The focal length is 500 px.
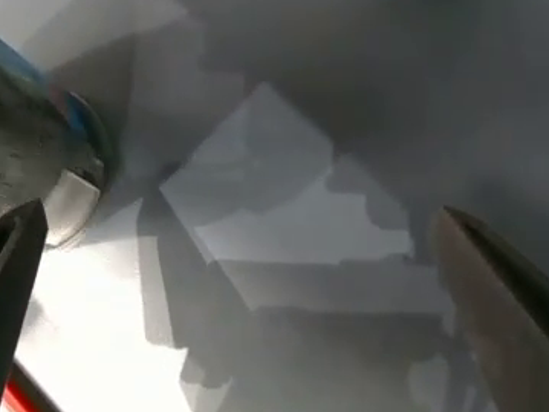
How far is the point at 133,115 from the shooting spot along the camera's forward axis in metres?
0.202

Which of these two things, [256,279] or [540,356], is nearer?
[540,356]

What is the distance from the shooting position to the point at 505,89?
0.211 meters

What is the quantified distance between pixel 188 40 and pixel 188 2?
1.7 cm

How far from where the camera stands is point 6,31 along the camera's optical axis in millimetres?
206

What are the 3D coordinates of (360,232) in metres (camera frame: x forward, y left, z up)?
(0.197, -0.032, -0.010)

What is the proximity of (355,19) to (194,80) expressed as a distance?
0.070 m

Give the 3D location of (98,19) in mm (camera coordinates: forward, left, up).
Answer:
(209, 75, 80)

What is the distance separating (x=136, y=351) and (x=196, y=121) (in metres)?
0.094

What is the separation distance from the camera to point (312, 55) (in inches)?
8.28

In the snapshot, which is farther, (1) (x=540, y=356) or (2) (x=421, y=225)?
(2) (x=421, y=225)

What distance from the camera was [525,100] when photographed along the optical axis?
8.28 inches

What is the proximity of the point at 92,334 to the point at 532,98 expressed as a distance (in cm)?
19.4

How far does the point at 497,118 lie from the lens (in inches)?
8.21

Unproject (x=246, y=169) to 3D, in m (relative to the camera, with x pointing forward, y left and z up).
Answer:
(0.199, 0.012, 0.014)

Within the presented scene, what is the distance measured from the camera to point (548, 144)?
0.207 meters

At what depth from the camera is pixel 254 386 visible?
183 millimetres

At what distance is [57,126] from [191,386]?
0.105 meters

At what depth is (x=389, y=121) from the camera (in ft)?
0.676

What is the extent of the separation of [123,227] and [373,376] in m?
0.110
